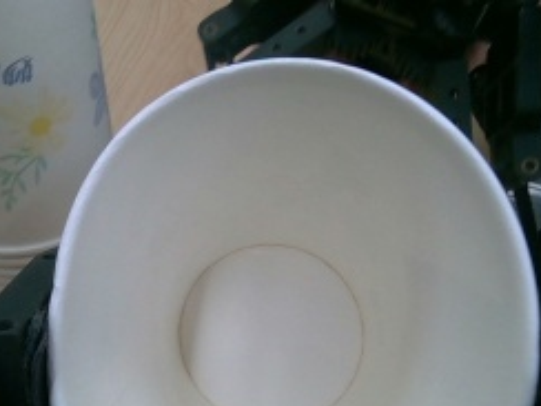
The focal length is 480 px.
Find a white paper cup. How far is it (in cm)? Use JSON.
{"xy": [295, 316], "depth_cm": 11.1}
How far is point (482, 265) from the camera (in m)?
0.073
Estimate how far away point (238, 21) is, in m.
0.177
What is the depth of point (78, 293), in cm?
7.6
